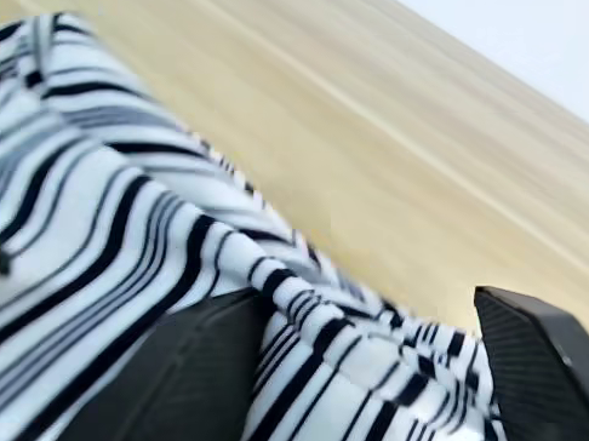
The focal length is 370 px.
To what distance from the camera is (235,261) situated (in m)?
0.100

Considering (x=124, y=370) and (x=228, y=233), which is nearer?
(x=124, y=370)

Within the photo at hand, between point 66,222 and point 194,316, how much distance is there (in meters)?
0.053

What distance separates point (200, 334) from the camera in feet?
0.215

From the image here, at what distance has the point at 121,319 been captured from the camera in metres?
0.092

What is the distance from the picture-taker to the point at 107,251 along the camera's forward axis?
3.95 inches

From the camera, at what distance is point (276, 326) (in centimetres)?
9.2

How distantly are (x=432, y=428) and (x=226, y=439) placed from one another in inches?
2.01

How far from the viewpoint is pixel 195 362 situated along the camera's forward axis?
63 millimetres

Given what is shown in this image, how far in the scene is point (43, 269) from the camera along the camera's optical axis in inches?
3.72

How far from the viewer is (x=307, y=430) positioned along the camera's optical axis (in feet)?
0.263

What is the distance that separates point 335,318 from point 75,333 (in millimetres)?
60

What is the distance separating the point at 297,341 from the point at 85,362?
47 millimetres

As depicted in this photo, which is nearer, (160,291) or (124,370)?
(124,370)

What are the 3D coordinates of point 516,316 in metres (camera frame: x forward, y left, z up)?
(0.069, -0.045, -0.019)

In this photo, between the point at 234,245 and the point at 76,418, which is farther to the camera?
the point at 234,245

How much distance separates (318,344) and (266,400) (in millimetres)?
18

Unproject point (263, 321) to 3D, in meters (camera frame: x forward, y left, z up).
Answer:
(0.079, 0.007, -0.022)

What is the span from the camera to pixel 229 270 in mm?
100

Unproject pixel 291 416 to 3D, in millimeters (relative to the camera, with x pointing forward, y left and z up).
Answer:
(81, 1, -46)

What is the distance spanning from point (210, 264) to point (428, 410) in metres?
0.069
